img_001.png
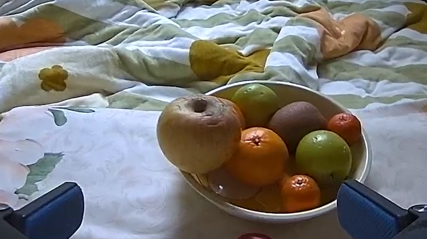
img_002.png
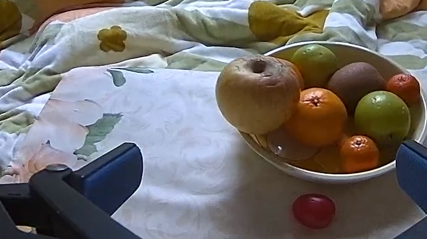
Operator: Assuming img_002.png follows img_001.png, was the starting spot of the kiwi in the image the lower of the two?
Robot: Yes
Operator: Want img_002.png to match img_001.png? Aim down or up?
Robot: Up
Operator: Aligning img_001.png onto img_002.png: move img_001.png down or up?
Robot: Up
